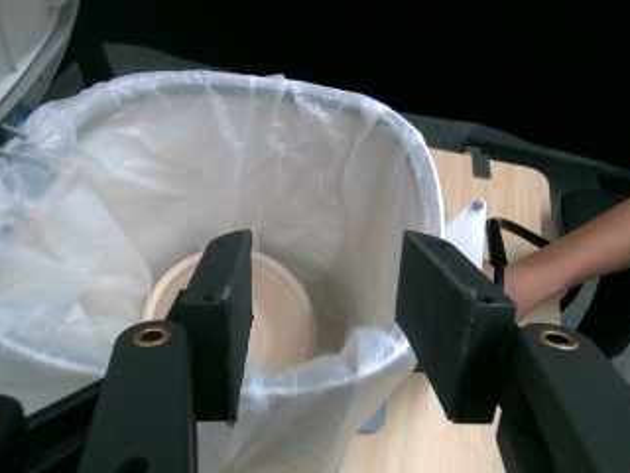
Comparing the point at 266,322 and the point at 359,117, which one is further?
the point at 266,322

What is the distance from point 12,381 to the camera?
148 millimetres

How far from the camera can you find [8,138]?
0.193m

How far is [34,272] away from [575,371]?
21.3cm

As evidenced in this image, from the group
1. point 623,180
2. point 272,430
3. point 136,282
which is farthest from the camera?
point 623,180

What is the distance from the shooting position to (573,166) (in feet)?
5.103

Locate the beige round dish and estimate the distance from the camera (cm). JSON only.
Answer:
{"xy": [282, 304], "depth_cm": 38.7}

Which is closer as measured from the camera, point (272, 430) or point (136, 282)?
point (272, 430)

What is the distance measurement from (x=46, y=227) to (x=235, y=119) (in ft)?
0.400

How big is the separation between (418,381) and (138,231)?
0.274 meters

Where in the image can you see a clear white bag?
[119, 207]

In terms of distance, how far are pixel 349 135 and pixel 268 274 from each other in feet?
0.553

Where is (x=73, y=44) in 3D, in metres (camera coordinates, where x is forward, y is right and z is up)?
(1.594, -0.943, 0.752)

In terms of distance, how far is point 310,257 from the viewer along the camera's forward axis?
363mm

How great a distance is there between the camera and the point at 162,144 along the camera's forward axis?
0.269 metres

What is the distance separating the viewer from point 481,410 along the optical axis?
3.08 inches

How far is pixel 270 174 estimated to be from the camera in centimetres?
28.8

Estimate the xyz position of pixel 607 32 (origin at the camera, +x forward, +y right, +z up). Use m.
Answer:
(1.070, 0.705, 0.494)

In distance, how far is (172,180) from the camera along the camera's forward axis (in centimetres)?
29.1
